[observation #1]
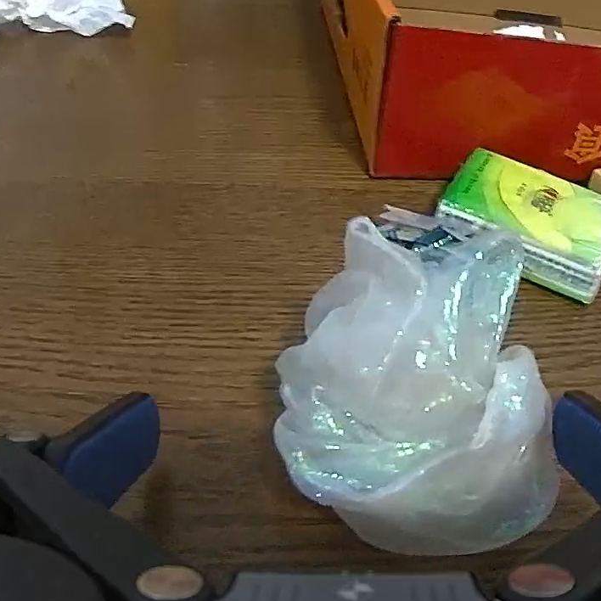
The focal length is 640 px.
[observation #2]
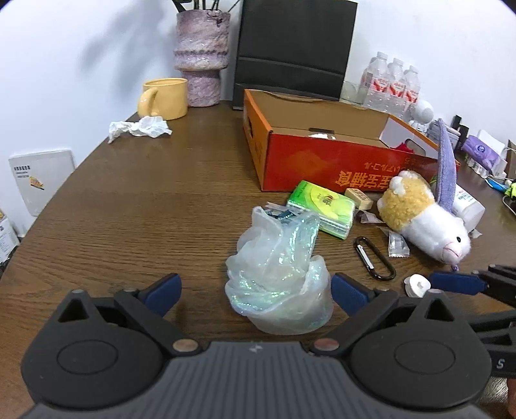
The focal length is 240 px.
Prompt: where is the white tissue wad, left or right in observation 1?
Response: left

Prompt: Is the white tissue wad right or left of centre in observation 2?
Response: left

